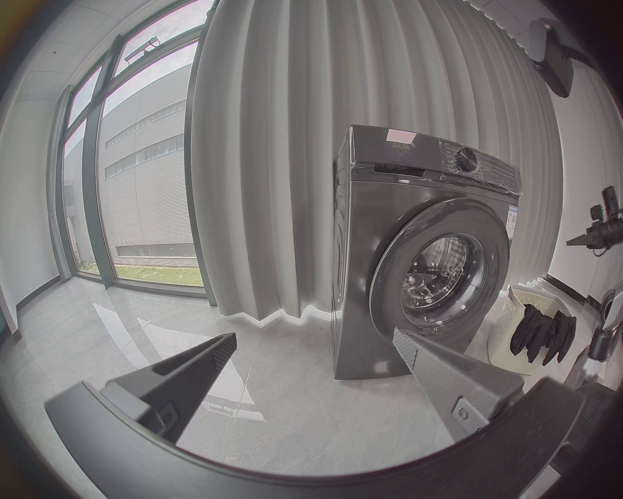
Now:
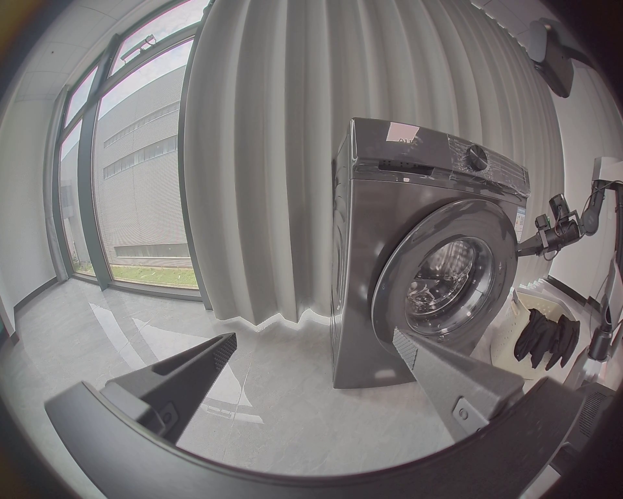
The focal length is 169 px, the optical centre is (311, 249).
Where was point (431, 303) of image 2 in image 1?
[427, 297]
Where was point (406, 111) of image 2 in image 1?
[403, 114]
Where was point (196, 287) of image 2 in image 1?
[200, 284]
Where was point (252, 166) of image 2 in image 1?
[256, 167]
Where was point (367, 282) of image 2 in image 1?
[365, 275]
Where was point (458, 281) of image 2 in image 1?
[452, 276]
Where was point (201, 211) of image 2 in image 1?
[207, 210]
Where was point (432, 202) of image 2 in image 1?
[424, 201]
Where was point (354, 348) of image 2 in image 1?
[354, 339]
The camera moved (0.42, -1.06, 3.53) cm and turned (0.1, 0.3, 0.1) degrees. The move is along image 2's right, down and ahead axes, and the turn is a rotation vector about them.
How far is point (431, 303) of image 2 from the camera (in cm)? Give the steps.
Same point in image 1: (427, 297)
Lens distortion: too large to triangulate
Estimated depth ≈ 48.0 cm
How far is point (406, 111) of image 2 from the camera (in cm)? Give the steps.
Same point in image 1: (403, 114)
Lens distortion: too large to triangulate
Estimated depth ≈ 59.8 cm
